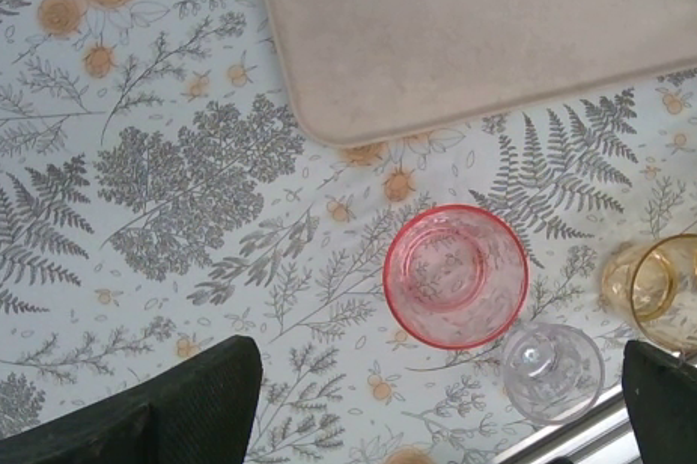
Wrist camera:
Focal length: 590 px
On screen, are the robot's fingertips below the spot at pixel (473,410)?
no
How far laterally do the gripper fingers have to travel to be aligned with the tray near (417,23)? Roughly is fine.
17 millimetres left
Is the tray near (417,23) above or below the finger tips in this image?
above
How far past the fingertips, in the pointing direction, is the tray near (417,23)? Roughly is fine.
320 millimetres
